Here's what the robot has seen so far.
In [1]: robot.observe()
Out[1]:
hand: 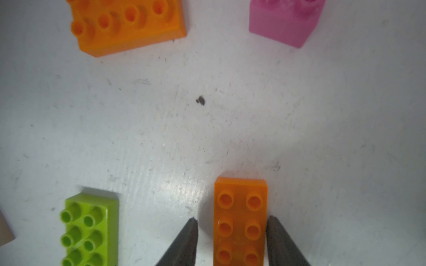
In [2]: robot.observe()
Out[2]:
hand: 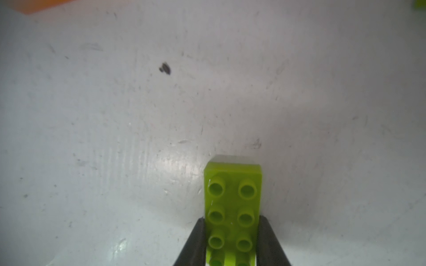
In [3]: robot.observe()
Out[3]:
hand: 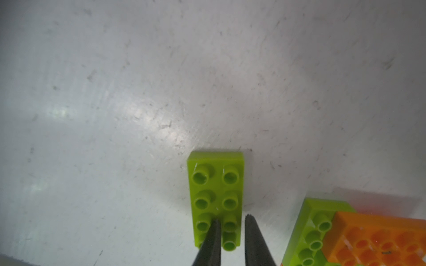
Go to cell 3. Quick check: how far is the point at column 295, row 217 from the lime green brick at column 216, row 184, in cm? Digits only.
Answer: 7.0
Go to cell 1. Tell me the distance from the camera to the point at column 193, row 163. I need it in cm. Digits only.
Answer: 9.6
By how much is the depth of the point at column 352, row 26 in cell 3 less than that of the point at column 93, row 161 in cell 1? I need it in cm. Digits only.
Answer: 3.4
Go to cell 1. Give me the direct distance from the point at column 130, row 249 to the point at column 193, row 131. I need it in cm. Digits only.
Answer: 9.4
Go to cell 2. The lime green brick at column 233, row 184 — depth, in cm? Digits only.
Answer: 8.0
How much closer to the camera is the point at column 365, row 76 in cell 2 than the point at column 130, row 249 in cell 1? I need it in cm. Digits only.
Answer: 3.8
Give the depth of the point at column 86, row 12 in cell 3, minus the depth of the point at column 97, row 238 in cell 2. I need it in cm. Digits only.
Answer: -4.3
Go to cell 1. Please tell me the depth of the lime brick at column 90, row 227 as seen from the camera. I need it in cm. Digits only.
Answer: 9.7
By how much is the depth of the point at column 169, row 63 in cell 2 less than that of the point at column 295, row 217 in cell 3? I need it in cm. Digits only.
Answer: 3.3
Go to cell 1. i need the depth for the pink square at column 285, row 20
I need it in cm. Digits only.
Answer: 6.7
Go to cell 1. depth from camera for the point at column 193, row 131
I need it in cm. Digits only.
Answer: 9.4
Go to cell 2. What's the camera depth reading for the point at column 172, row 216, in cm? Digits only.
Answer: 9.9
